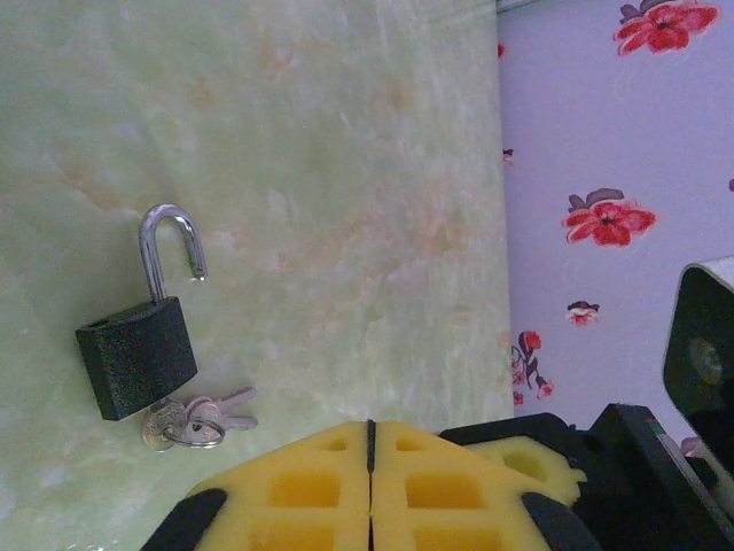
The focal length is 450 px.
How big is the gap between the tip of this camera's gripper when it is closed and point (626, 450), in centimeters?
7.9

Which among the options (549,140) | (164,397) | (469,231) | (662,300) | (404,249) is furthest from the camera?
(549,140)

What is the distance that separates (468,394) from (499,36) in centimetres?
58.3

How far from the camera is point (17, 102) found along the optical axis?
0.391 ft

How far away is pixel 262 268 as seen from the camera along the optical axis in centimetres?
20.0

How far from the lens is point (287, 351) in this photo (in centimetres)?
21.2

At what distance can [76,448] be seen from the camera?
128 millimetres

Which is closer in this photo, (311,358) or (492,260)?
(311,358)

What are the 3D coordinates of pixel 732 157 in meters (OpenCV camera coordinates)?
(0.477, -0.153, 0.582)

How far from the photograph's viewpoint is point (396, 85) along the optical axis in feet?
1.110

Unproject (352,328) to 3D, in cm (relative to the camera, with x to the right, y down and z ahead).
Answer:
(-0.8, 3.2, 26.6)

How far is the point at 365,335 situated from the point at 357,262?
46mm

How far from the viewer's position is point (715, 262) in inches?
3.52

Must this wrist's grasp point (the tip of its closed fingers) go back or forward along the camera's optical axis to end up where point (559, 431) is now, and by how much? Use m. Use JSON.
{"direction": "forward", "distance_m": 0.032}

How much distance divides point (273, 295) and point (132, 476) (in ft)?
0.295

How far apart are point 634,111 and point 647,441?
2.150 ft

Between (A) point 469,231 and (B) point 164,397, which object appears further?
(A) point 469,231

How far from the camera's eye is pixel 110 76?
0.142 meters

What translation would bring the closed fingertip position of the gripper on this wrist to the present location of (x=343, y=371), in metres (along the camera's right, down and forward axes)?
(-0.014, 0.025, 0.160)

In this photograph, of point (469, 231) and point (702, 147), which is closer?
point (469, 231)

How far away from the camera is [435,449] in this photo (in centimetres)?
7.6

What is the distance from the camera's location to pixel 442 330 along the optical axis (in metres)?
0.400

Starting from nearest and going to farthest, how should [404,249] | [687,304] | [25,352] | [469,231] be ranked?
[687,304], [25,352], [404,249], [469,231]

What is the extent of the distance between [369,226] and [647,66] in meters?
0.578

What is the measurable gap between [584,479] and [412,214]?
26.0 cm

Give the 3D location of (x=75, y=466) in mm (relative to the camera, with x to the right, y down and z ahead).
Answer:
(-83, 55, 127)

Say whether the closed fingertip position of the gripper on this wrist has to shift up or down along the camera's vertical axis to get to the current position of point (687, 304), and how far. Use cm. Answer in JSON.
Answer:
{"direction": "up", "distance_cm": 2.3}
